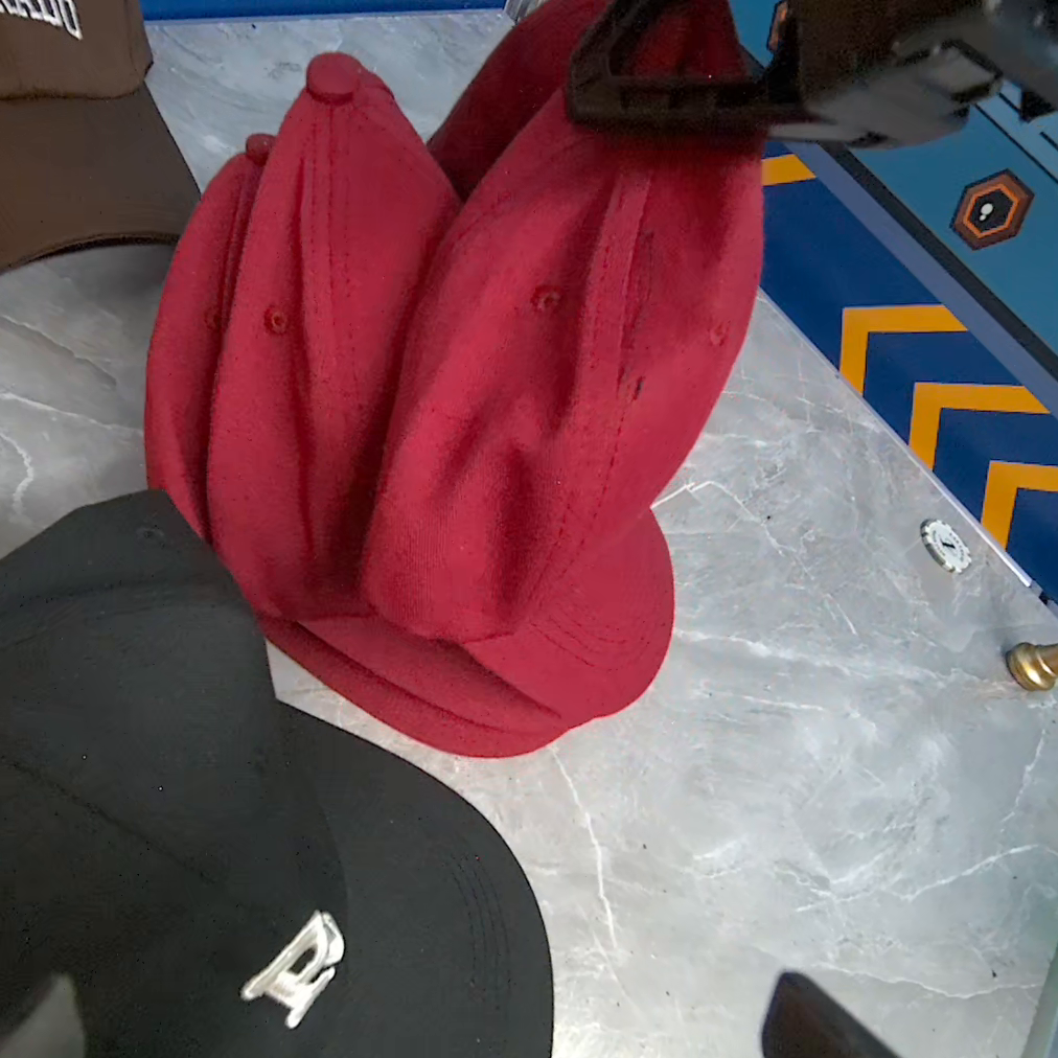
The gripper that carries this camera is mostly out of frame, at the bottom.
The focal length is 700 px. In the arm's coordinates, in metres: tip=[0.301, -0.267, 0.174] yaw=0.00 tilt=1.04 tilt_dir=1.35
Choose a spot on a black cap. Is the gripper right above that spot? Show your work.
Black cap: pixel (78, 807)
Where the gripper would land: (286, 1033)
Gap right in the image ≈ -0.055 m
Gap up in the image ≈ 0.036 m
Image right, in the arm's axes = (cos(yaw), sin(yaw)) = (cos(0.00), sin(0.00)) = (1.000, 0.000)
Image up, in the arm's axes = (-sin(yaw), cos(yaw)) = (0.000, 1.000)
Move = gap right × image right + gap up × image up = -0.055 × (1.000, 0.000) + 0.036 × (0.000, 1.000) = (-0.055, 0.036) m
New position = tip + move = (0.301, -0.267) + (-0.055, 0.036) = (0.246, -0.231) m
Length of the move = √((-0.055)² + 0.036²) = 0.066 m
Lined up (within 0.02 m)? 0.066 ≥ 0.02, so no
